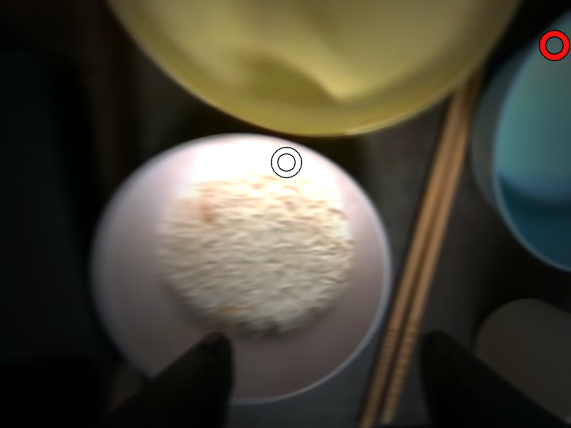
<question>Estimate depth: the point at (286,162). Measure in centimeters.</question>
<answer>~18.3 cm</answer>
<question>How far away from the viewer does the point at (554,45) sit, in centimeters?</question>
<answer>~17.0 cm</answer>
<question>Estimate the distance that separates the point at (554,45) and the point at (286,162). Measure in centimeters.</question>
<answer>~13.9 cm</answer>
